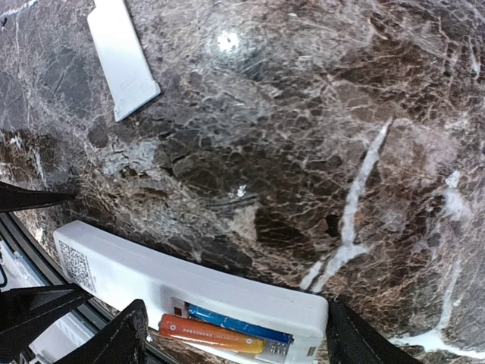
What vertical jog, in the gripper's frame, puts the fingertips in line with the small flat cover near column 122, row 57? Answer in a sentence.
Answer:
Shift 95 millimeters up.
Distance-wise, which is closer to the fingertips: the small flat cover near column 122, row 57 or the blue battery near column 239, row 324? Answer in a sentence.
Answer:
It would be the blue battery.
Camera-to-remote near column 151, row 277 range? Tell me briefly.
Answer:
98 millimeters or so.
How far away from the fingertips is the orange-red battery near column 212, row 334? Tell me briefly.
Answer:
Estimated at 13 millimeters.
